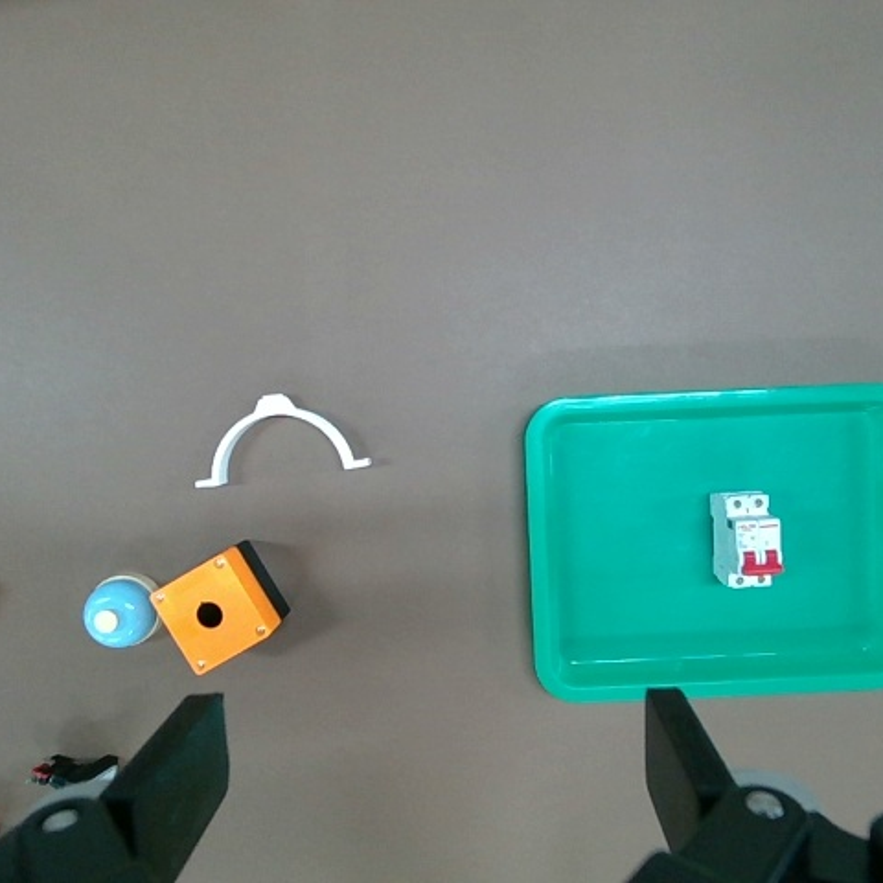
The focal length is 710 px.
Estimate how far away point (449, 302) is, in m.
0.620
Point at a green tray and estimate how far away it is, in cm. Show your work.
Position in the image: (635, 615)
Edge pixels: (720, 392), (733, 693)
Span in pixels = sqrt((733 - 720)^2 + (693 - 392)^2) = 301 px
Physical span ≈ 26.1 cm
Distance from the camera = focal length * physical span / span in pixels = 710 * 26.1 / 301 = 61.6 cm
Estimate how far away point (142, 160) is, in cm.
61.5
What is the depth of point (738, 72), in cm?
60.4
